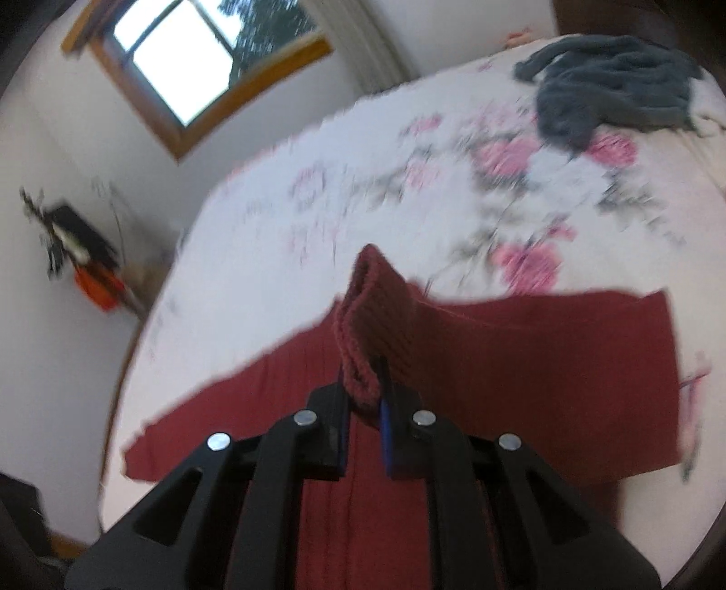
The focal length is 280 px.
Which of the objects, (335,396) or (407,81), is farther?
(407,81)

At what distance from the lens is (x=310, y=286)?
1.565 feet

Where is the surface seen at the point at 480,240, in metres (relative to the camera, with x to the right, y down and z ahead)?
(0.149, -0.076, 0.334)

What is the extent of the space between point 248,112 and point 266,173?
3.069ft

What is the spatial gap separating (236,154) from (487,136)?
6.045 ft

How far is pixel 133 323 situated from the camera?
1.967 m

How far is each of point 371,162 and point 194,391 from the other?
2.117 feet

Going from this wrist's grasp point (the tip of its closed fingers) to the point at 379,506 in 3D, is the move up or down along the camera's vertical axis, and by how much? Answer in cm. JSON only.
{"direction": "down", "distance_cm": 15.2}

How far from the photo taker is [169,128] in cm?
144.5

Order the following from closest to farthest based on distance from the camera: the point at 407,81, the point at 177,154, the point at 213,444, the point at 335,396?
the point at 213,444 → the point at 335,396 → the point at 407,81 → the point at 177,154

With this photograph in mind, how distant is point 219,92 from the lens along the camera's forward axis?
1.420m

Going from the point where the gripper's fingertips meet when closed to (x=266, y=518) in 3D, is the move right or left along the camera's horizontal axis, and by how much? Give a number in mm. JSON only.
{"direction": "left", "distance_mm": 21}

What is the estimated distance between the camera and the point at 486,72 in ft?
2.204

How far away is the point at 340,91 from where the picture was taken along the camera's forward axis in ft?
4.461

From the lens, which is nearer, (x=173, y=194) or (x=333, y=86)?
(x=333, y=86)

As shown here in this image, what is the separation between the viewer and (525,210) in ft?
1.034

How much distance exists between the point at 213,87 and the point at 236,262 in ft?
5.858

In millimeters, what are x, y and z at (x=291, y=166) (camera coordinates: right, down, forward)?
(-260, -476, 903)

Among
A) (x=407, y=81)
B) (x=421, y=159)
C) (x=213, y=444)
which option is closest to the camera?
(x=213, y=444)

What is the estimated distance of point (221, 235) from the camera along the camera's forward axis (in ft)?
2.790

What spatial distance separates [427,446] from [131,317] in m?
2.898

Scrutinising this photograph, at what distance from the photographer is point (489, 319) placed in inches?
10.52

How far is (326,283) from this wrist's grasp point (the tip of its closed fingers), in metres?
0.342

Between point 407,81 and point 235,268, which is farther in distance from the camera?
point 407,81

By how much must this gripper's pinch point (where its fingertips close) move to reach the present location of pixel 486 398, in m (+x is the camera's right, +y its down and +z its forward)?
(0.110, 0.053, 0.097)

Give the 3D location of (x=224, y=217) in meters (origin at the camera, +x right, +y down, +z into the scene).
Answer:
(-0.523, -0.308, 0.933)

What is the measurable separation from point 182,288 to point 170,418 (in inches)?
19.24
